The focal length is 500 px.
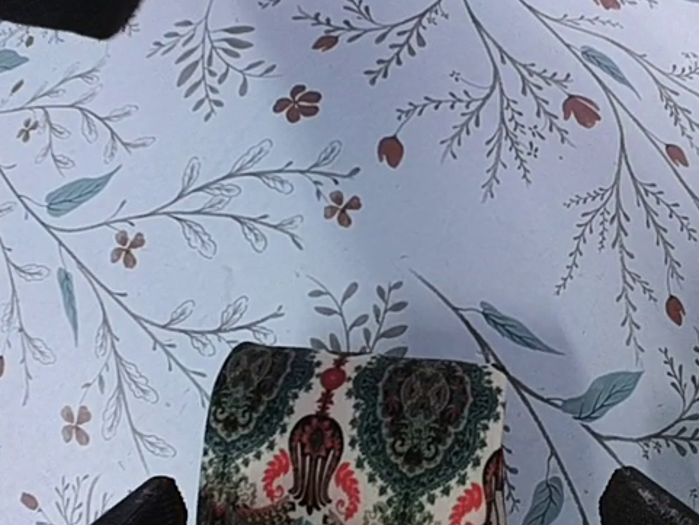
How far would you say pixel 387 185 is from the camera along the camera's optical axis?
0.160 m

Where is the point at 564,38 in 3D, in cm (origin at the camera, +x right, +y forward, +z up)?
(8.8, 17.7, 9.3)

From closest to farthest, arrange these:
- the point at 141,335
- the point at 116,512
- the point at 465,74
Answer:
1. the point at 116,512
2. the point at 141,335
3. the point at 465,74

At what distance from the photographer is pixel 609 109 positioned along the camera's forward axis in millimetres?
165

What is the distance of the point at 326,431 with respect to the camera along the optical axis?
0.303ft

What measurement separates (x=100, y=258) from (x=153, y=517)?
104 mm

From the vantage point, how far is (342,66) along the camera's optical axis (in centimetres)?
17.8

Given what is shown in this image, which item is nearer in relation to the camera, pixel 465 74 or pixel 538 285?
pixel 538 285

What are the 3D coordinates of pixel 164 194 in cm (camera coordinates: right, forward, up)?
(-6.5, 16.6, 2.4)

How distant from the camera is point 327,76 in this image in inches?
6.95

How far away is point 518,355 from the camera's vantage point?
0.140 m

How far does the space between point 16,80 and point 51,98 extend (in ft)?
0.110

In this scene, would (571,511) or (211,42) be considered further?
(211,42)

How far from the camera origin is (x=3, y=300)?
0.158 meters

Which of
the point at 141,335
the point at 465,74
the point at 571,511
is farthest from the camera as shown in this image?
the point at 465,74

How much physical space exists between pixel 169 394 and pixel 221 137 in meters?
0.090

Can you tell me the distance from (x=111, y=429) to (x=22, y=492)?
4.7cm

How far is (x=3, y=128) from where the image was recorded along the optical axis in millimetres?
185

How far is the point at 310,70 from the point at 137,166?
0.243ft

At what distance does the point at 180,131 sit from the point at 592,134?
0.152 metres

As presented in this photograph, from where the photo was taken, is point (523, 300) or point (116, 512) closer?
point (116, 512)

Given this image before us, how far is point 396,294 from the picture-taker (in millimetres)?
149

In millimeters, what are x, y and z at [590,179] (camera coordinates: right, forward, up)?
(83, 156, 29)
